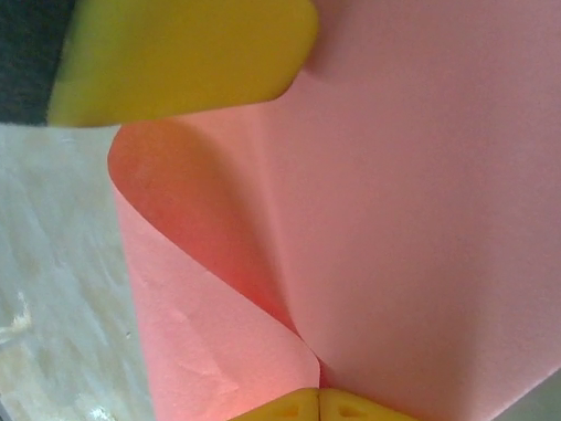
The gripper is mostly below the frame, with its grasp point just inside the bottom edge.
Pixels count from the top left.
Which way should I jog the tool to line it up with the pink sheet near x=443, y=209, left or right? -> right
